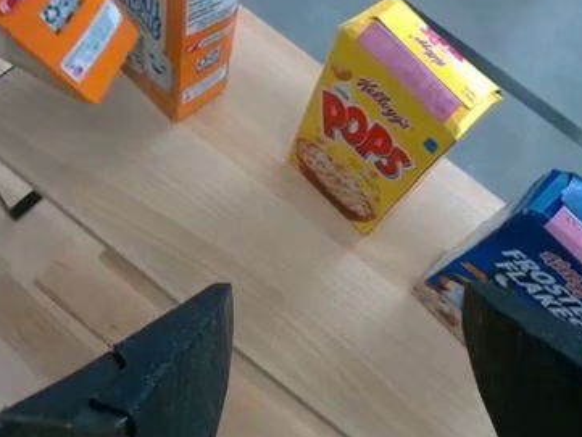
(1) Estimate the yellow cereal box at pixel (400, 94)'s real width, not how big it looks in the image. Answer in mm.
Solution: ~72 millimeters.
(2) depth from camera for the yellow cereal box at pixel (400, 94)
Answer in mm.
Solution: ~237 millimeters.
